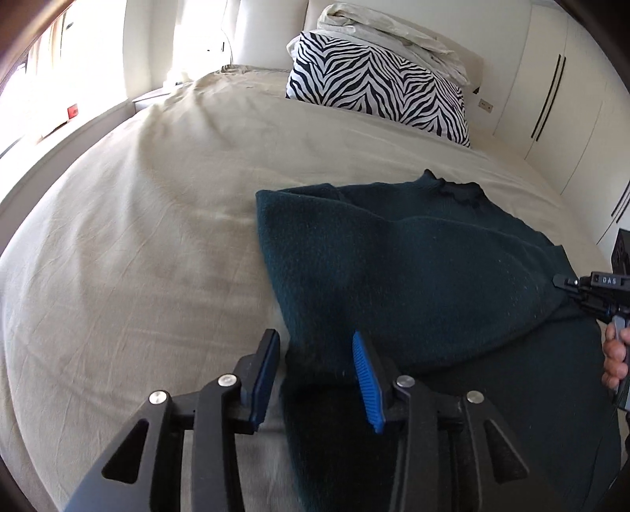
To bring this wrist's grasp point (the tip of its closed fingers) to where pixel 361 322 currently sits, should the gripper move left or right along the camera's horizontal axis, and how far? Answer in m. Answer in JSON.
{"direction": "right", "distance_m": 0.028}

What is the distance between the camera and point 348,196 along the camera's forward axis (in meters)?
0.22

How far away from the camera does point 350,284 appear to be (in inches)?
5.88

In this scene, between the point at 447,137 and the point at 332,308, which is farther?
the point at 447,137

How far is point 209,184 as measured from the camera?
0.681 ft

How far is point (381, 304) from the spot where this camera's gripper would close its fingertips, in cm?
4.8

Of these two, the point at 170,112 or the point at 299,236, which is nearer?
the point at 299,236

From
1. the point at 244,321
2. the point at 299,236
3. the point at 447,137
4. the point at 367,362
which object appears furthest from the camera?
the point at 447,137

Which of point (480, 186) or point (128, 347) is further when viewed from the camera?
point (480, 186)

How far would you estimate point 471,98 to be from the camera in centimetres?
139.7

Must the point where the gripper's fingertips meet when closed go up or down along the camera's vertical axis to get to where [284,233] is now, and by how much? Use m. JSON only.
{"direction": "up", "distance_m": 0.062}

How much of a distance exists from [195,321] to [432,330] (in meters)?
0.14

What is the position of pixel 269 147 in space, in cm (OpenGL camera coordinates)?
(-5.8, 16.6, -28.5)

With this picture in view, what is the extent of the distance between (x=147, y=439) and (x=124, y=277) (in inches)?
4.88

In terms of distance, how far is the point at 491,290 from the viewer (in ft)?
0.54

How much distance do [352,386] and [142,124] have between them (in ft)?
1.75

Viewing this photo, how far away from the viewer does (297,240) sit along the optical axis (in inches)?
6.38

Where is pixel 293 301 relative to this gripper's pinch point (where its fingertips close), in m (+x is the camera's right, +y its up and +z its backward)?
(-0.010, 0.019, -0.004)

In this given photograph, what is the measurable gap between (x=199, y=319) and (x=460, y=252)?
20.7 centimetres

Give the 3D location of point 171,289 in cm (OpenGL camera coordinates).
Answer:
(-8.8, -1.0, -13.2)

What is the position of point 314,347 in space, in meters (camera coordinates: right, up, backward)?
(0.000, -0.038, -0.119)

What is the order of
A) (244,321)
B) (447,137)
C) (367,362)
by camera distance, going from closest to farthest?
(367,362), (244,321), (447,137)

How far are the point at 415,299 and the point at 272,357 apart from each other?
0.334ft

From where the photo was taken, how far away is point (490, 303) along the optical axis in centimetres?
15.6

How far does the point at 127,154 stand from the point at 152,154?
0.183 ft

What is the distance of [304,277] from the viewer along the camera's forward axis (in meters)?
0.14

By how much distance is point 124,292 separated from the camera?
0.12 m
